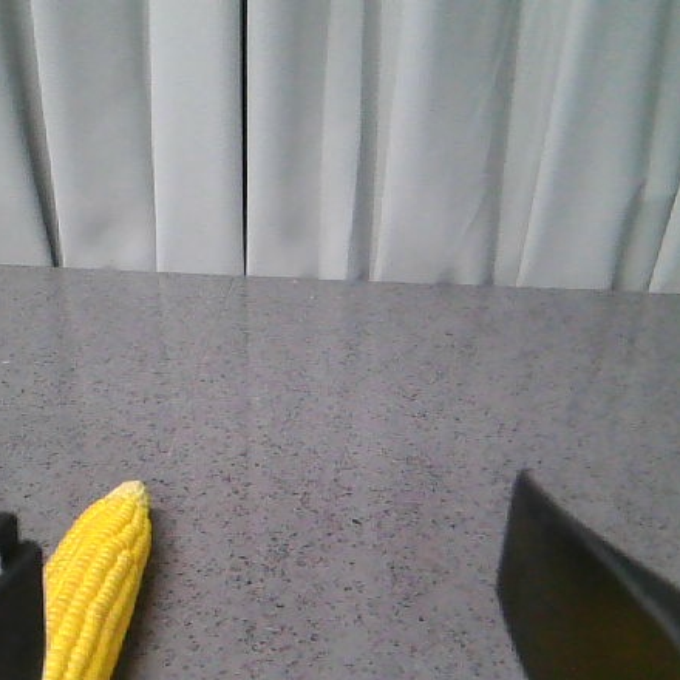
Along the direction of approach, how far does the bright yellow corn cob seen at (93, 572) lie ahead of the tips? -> 19.3cm
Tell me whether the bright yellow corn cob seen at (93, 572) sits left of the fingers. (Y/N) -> Y
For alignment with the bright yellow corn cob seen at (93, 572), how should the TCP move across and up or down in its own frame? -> left by 7.7cm, then down by 14.5cm
